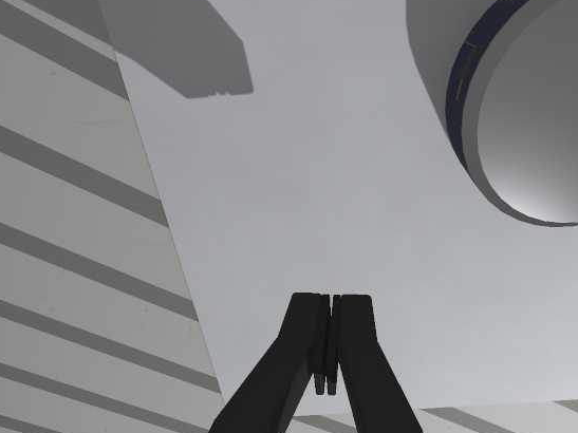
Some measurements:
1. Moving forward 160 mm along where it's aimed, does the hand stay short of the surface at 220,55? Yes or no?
no
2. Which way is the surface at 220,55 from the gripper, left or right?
left
